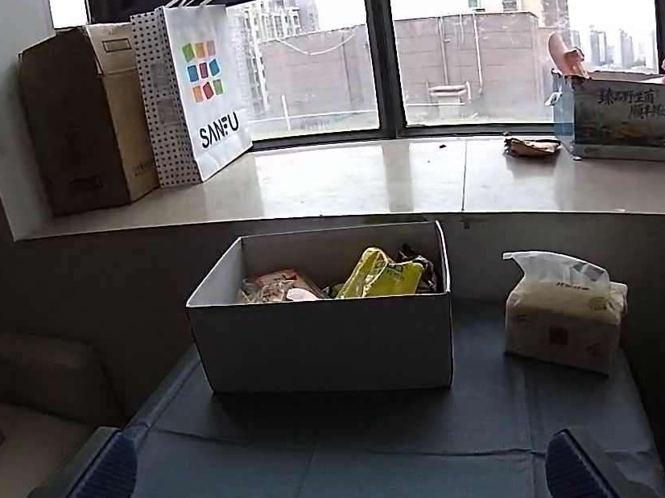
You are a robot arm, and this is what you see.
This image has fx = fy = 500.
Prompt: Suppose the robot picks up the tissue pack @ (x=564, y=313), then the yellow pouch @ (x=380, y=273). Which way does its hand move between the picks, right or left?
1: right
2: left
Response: 2: left

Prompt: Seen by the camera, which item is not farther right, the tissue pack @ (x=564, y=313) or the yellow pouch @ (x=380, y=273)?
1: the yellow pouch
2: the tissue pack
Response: 1: the yellow pouch

